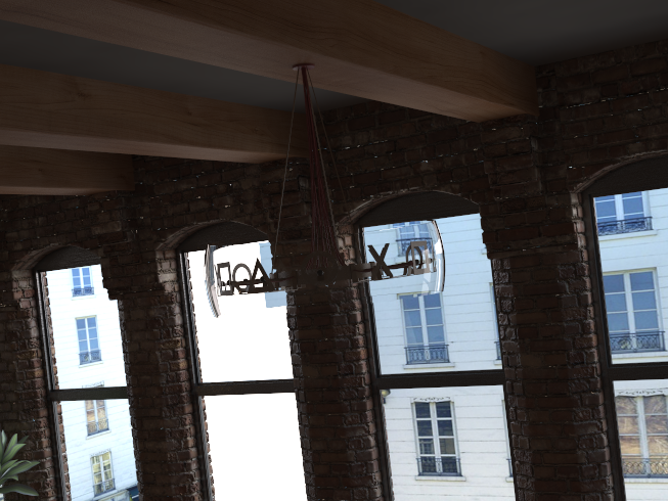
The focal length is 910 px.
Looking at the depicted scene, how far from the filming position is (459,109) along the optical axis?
4324 mm

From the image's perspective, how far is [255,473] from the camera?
20.3ft

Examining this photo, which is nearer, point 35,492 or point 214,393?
point 214,393

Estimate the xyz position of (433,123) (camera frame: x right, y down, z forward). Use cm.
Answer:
(56, -72, 513)

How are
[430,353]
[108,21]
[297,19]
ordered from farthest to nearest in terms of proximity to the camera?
[430,353]
[297,19]
[108,21]

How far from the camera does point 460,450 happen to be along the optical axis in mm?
5344

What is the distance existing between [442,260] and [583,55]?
7.19 feet

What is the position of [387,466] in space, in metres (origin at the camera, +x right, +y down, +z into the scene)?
(0.33, 1.35, 5.61)

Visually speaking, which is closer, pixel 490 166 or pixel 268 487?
pixel 490 166

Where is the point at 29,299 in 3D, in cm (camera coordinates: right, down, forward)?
(-235, 38, 719)

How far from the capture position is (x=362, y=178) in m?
5.39

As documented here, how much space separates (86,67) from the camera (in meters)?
3.93

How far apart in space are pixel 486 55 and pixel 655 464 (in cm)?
235

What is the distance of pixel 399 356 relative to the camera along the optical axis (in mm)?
5572

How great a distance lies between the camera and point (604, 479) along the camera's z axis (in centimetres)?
478

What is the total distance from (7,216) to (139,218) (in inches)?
52.6

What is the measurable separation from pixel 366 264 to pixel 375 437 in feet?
10.3

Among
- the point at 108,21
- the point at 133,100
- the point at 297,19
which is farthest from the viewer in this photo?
the point at 133,100

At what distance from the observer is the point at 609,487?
4782 mm

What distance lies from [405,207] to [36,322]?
335cm

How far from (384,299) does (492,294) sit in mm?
2614

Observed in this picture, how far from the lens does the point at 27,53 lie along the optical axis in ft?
11.9

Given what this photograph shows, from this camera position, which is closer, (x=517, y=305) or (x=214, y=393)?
(x=517, y=305)
